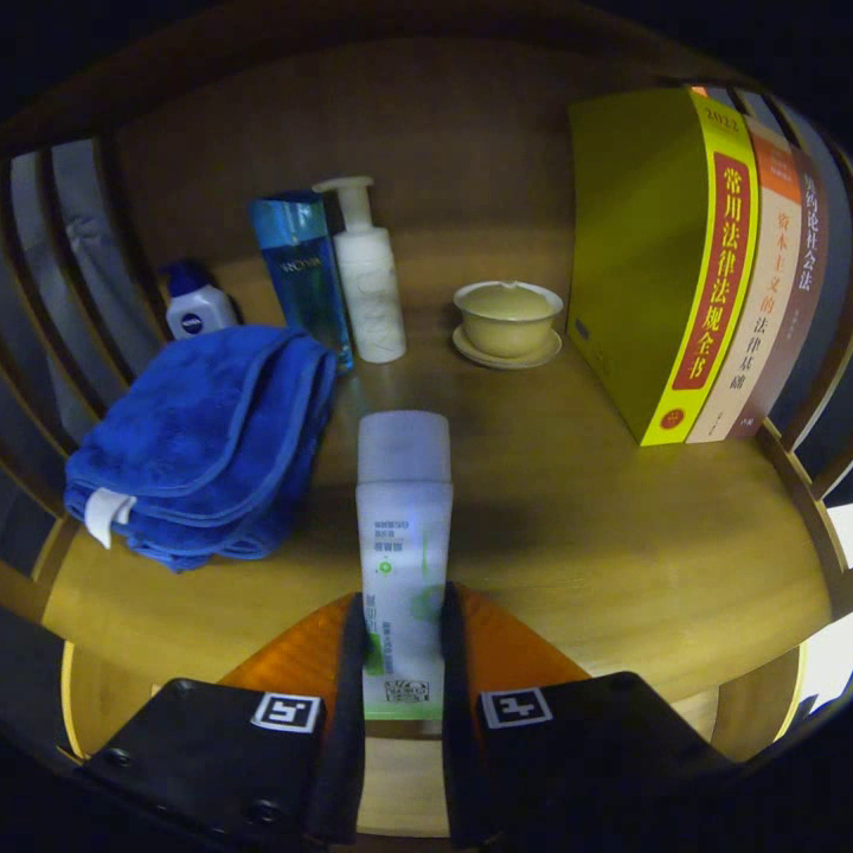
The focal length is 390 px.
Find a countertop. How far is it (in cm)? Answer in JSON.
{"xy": [583, 532], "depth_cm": 25.4}
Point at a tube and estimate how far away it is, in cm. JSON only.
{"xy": [403, 521], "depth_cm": 11.9}
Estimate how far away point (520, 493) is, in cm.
28.8
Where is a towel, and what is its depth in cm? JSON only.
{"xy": [205, 437], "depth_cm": 21.1}
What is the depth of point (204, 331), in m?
0.357
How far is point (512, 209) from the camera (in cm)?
32.0
